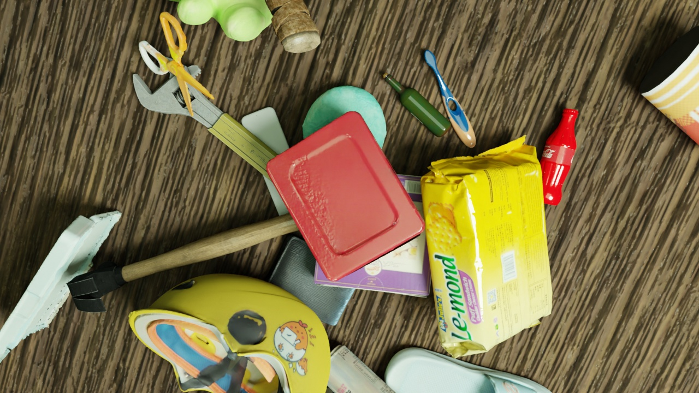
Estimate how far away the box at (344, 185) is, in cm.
56.6
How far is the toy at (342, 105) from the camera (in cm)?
62.7
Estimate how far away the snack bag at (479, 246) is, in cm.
59.5
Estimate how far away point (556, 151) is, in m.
0.61
